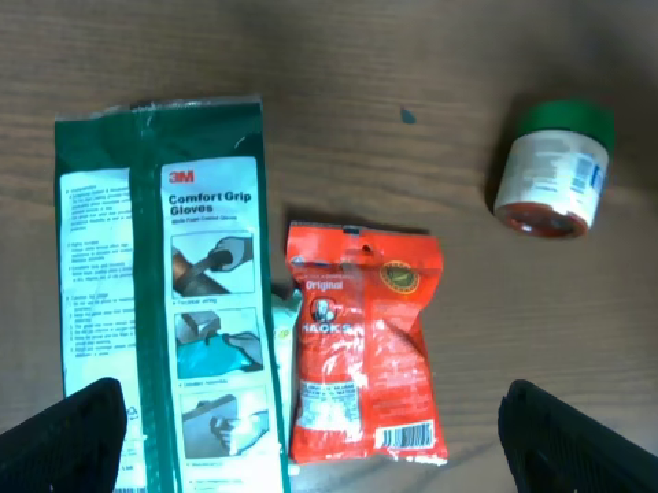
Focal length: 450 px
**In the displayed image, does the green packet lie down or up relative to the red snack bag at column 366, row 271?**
up

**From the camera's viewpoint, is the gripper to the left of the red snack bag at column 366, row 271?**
Yes

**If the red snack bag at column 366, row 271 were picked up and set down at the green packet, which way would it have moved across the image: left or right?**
left

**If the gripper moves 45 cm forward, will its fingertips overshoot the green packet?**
Yes

